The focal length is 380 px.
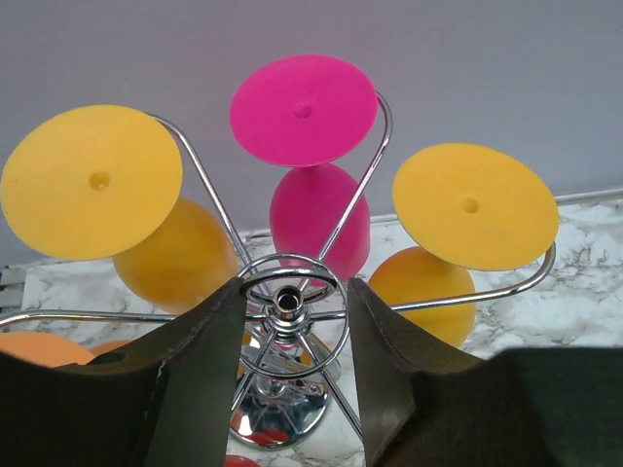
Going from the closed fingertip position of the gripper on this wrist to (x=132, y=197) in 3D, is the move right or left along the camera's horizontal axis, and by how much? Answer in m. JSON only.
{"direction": "left", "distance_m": 0.071}

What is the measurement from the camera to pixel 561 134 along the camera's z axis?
44.5 cm

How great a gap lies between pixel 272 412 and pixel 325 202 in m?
0.305

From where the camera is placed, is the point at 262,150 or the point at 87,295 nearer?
the point at 262,150

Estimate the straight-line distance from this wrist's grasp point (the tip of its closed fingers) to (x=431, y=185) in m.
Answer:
0.076

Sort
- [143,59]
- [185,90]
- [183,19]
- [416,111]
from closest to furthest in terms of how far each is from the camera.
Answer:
[183,19], [143,59], [185,90], [416,111]

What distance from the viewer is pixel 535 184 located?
16.6 centimetres

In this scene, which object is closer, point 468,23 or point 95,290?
point 468,23

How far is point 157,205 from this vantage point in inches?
6.32

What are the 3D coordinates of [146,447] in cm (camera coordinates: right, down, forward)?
(-2.9, 3.6, 6.5)

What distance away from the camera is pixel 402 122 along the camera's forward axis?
36.7 cm

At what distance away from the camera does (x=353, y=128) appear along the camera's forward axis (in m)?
0.169

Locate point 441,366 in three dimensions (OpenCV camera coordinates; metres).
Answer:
(0.022, 0.022, 0.067)

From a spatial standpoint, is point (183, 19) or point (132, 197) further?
point (183, 19)

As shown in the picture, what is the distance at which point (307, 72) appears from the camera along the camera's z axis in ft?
0.617

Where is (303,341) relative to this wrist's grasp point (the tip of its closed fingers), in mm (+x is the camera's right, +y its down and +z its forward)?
(2, 26, 17)

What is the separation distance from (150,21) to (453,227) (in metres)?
0.219

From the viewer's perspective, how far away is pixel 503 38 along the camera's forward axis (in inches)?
11.50

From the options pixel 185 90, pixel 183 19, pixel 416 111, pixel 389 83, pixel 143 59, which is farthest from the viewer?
pixel 416 111

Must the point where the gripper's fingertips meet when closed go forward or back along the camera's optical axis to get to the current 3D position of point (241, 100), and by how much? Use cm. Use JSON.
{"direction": "forward", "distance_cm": 3.5}

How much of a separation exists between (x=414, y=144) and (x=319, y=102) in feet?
0.834

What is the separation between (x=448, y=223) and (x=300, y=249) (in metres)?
0.103

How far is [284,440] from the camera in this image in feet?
1.401

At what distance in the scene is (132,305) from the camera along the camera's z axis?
47.9 cm

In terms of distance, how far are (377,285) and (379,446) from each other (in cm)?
15.1

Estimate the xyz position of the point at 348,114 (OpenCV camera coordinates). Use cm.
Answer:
(1.6, -5.6, 17.3)

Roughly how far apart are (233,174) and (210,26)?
0.179 m
